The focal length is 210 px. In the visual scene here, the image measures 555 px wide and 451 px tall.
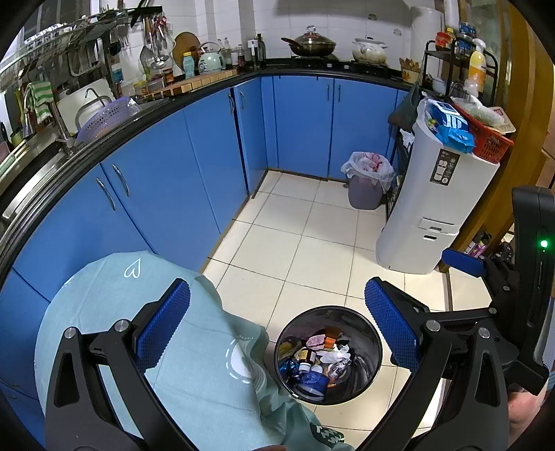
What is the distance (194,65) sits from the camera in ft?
3.61

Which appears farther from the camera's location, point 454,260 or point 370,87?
point 370,87

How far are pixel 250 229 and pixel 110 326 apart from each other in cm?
99.4

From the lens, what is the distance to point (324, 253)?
1091 millimetres

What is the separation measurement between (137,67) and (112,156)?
810 mm

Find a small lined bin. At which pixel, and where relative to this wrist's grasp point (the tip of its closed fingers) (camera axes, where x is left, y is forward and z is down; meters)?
[368,183], offset (-0.526, 1.008, -0.263)

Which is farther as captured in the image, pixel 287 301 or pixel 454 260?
pixel 287 301

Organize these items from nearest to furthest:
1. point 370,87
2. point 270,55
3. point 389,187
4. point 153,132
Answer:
1. point 153,132
2. point 370,87
3. point 389,187
4. point 270,55

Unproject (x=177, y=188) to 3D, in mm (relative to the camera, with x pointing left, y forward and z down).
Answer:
(374, 744, -131)

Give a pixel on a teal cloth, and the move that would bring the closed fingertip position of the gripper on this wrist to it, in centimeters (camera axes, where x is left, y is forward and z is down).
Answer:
(114, 312), offset (29.5, 15.2, 12.7)

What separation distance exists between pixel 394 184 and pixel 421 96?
23.26 inches

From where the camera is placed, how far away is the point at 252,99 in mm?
1097

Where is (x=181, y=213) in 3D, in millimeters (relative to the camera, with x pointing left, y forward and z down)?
(381, 797, -40)

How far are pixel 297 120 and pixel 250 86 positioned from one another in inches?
15.05

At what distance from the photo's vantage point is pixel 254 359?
0.40 meters

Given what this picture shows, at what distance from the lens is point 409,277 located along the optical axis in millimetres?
937

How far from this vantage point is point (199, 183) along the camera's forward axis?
87.6cm

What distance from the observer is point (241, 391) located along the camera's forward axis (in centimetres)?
21.1

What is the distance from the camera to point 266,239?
46.27 inches
